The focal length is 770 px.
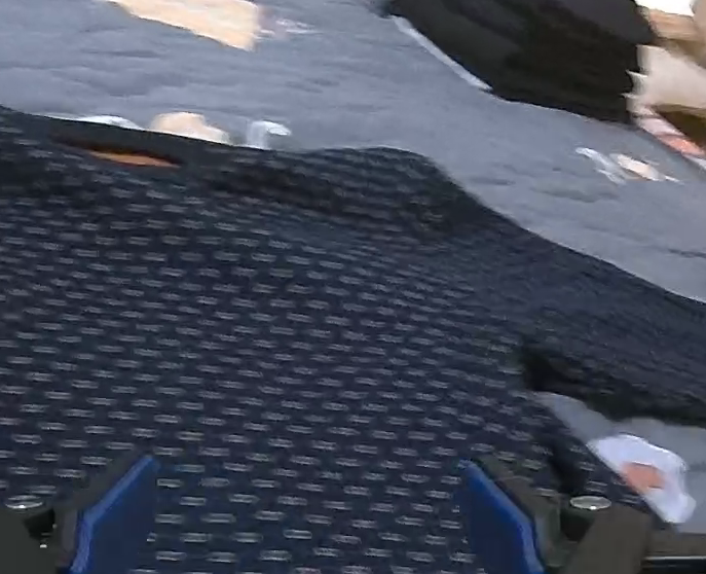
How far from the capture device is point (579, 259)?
0.519 meters

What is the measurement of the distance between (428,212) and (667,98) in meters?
1.255

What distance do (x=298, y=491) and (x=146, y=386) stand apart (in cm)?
7.7

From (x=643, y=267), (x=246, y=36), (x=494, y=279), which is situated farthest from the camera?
(x=246, y=36)

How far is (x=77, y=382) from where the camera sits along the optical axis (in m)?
0.295

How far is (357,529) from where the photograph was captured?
27.9 centimetres

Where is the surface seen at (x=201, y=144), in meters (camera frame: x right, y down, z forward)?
(-0.100, -0.095, 0.500)

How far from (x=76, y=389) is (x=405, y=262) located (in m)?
0.212

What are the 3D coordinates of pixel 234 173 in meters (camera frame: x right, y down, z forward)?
(-0.071, -0.069, 0.458)

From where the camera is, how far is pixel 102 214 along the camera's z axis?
1.252ft

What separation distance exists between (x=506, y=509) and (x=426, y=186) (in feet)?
1.287

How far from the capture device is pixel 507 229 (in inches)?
20.29

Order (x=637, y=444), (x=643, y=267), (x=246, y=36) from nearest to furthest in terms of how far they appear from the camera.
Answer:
(x=637, y=444), (x=643, y=267), (x=246, y=36)

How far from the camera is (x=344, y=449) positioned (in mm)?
312

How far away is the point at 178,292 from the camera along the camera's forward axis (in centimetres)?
36.5

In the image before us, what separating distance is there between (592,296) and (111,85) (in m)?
0.406

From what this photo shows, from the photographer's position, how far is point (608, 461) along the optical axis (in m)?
0.375

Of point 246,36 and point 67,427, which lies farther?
point 246,36

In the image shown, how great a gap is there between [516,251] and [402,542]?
0.269m

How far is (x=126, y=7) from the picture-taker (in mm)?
792

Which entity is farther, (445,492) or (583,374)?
(583,374)

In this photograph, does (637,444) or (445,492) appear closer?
(445,492)

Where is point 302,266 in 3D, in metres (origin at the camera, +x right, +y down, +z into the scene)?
(-0.026, -0.011, 0.404)
